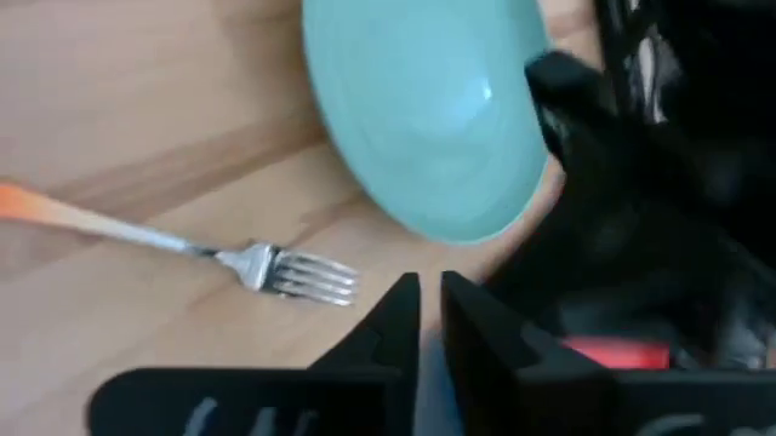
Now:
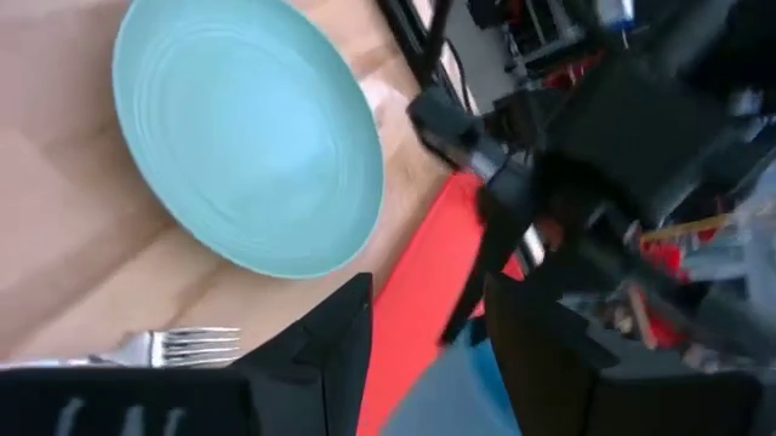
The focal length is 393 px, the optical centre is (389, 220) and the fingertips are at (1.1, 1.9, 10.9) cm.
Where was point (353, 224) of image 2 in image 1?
[498, 202]
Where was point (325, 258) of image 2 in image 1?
[461, 227]
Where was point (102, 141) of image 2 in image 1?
[278, 29]
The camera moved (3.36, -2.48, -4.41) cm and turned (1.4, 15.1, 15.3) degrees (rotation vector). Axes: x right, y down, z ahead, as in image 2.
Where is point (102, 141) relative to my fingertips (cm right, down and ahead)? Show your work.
Match in image 1: (278, 29)
Lens distortion: small
With the camera's turn undone = (278, 29) rotated by (-1.4, -15.1, -15.3) degrees = (103, 70)
Disparity in y = 70 − 141 = -71 px
Pixels from centre = 70 − 220 = -150 px
Depth = (focal length × move down − pixels from centre × move ahead) / disparity = (393 × (-2.48) − (-150) × (-4.41)) / (-71) = (-974.64 − 661.5) / (-71) = -1636.14 / (-71) = 23.0 cm
Right of the camera ≈ -17.0 cm
Down from the camera ≈ -4.7 cm
Offset = (right, down, depth) − fingertips = (-17.0, -4.7, 23.0) − (1.1, 1.9, 10.9) = (-18.1, -6.6, 12.1) cm
Would the fingertips close on that exact spot? no
